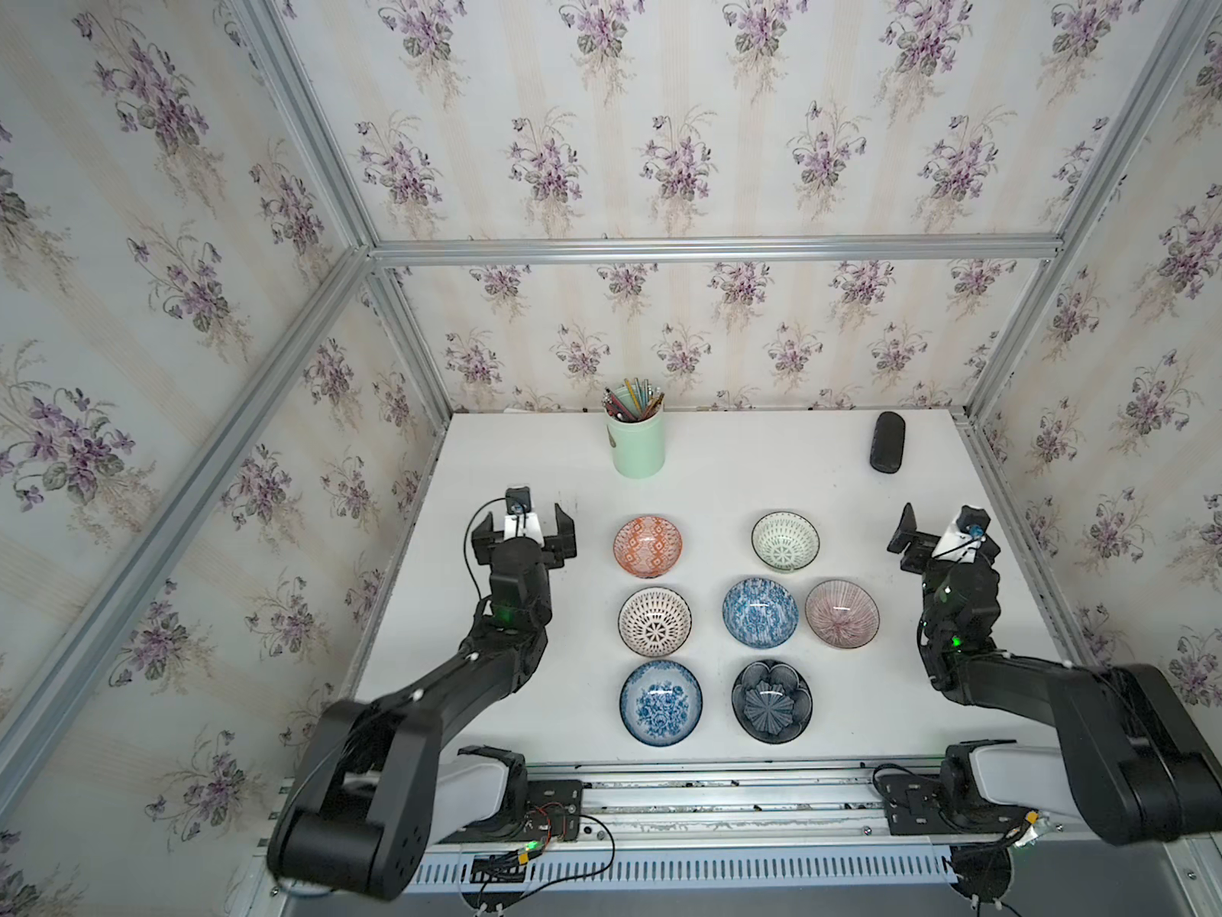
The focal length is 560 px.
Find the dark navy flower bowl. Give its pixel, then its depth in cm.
(773, 703), 82.6 cm
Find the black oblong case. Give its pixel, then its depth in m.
(889, 432), 1.183 m
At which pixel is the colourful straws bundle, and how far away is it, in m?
(636, 400), 1.072 m
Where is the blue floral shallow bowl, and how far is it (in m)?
(661, 703), 0.833 m
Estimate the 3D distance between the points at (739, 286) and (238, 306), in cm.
77.0
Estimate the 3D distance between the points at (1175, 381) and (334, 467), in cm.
128.1
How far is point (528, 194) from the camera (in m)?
0.923
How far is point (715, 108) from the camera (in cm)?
83.4
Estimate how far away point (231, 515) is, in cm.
70.5
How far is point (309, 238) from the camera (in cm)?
84.1
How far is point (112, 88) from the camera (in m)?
0.559
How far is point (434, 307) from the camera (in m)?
1.084
